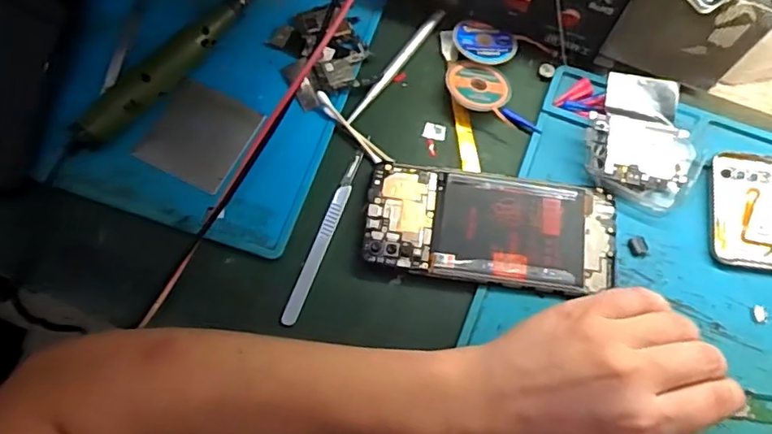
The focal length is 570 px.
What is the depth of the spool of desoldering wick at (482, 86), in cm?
39.9
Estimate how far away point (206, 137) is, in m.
0.390
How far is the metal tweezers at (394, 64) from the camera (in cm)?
41.1
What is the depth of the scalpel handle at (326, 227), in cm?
37.4
